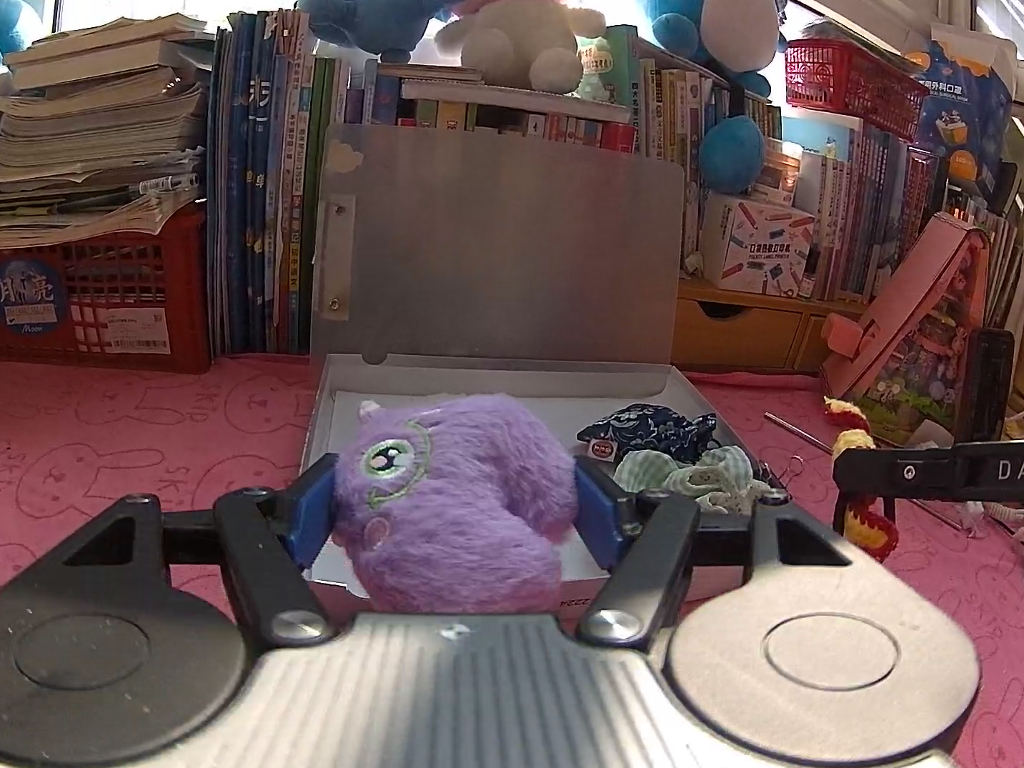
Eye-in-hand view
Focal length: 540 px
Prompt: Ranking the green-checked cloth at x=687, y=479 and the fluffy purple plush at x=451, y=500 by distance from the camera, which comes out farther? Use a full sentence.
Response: Of the pair the green-checked cloth at x=687, y=479 and the fluffy purple plush at x=451, y=500, the one farther out is the green-checked cloth.

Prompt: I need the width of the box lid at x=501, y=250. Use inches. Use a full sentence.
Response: The estimated width of the box lid at x=501, y=250 is 7.4 inches.

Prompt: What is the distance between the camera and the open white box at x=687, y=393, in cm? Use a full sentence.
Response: The range from the camera to the open white box at x=687, y=393 is 42.2 centimetres.

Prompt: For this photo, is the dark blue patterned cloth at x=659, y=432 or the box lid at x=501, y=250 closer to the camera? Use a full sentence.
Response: Out of the dark blue patterned cloth at x=659, y=432 and the box lid at x=501, y=250, closest to the camera is the dark blue patterned cloth.

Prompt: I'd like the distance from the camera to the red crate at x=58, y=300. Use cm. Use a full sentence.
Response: The estimated depth of the red crate at x=58, y=300 from the camera is 37.8 centimetres.

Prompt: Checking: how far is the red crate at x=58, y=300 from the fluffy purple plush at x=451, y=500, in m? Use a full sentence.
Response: The straight-line distance between the red crate at x=58, y=300 and the fluffy purple plush at x=451, y=500 is 0.443 metres.

